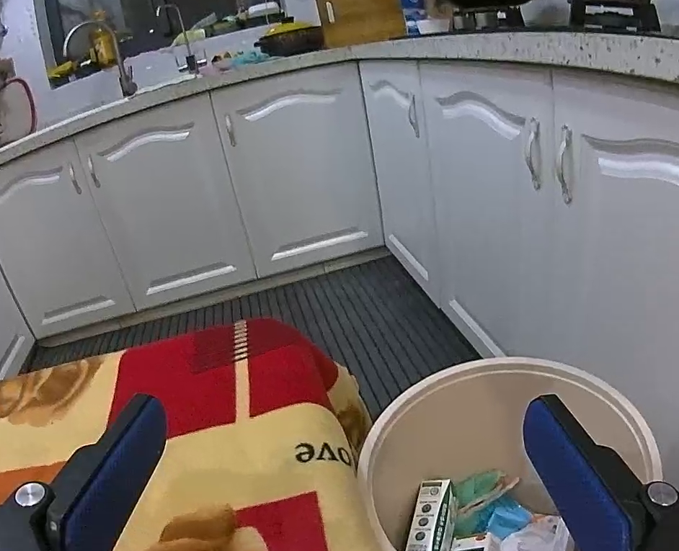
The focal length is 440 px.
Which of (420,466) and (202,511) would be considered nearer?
(202,511)

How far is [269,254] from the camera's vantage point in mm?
1513

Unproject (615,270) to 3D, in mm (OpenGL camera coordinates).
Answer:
(354, 7, -493)

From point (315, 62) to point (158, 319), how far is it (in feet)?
3.348

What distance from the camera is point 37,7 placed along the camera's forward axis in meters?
1.329

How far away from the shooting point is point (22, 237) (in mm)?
1238

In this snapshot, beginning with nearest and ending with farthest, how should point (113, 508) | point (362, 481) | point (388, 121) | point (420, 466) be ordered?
point (113, 508), point (362, 481), point (420, 466), point (388, 121)

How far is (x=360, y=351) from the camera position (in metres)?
1.194

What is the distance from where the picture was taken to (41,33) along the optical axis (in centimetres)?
139.3

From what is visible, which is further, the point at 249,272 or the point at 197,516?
the point at 249,272

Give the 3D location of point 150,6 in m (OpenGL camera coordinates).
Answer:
(-0.837, 1.192, -1.579)

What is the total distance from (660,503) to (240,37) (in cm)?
192.2

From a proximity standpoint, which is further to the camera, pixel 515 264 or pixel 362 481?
pixel 515 264

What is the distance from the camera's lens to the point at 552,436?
0.094 meters

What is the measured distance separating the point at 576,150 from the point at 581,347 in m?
0.294

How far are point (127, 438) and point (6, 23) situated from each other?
7.115ft

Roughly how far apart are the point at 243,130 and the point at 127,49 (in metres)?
0.912

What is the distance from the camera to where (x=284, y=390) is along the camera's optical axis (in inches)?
13.92

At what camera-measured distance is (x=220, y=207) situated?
1392 millimetres

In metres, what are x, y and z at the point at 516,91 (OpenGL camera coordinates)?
(0.267, 0.277, -0.593)

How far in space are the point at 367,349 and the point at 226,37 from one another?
136.3 centimetres

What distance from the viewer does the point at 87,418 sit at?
0.351 metres

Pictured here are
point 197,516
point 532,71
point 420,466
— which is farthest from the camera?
point 532,71
